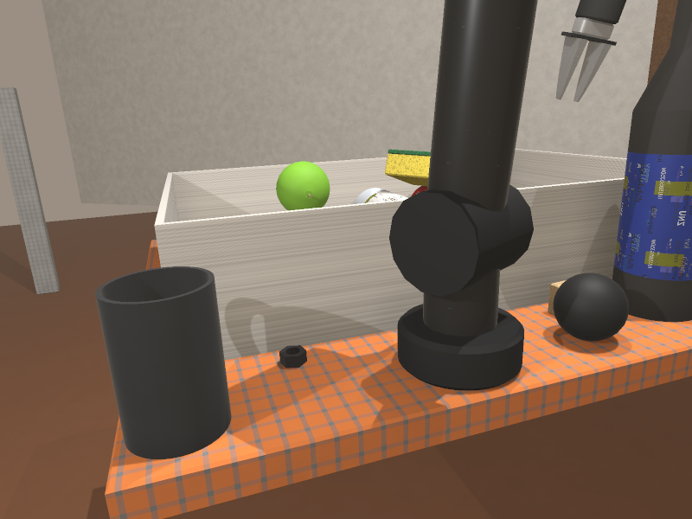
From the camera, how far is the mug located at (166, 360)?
About 27.8 centimetres.

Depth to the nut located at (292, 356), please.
About 39.2 centimetres.

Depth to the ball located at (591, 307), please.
About 39.0 centimetres.

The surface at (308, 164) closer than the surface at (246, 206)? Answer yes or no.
Yes.

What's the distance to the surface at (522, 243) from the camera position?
About 36.0 centimetres.

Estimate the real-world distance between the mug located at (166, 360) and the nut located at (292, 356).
About 13.0 centimetres.

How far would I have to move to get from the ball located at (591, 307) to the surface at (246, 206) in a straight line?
About 53.6 centimetres.

